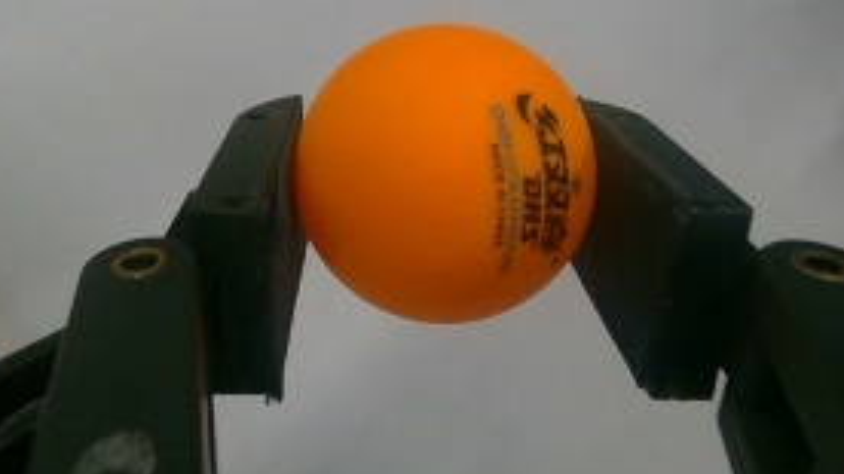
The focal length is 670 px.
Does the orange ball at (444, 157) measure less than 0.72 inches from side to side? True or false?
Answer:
False
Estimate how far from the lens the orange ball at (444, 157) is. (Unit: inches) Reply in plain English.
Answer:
In this image, the depth of the orange ball at (444, 157) is roughly 3 inches.
